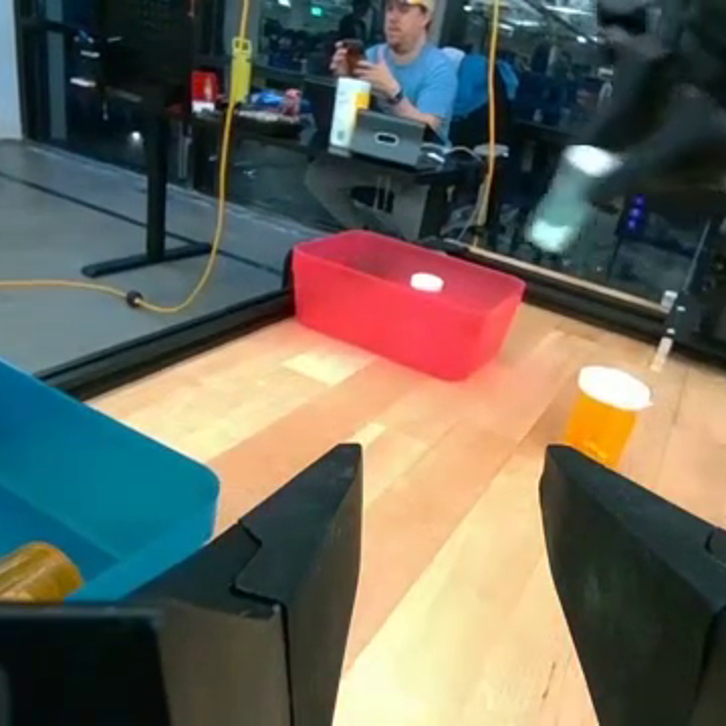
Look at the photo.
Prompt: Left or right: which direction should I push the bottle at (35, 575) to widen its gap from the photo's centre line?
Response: left

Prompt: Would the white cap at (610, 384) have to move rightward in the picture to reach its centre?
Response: no

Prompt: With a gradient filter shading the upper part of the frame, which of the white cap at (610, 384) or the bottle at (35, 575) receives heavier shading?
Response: the white cap

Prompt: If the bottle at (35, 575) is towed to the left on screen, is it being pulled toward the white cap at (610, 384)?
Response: no

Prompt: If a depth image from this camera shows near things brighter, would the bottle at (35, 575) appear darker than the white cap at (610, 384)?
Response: no

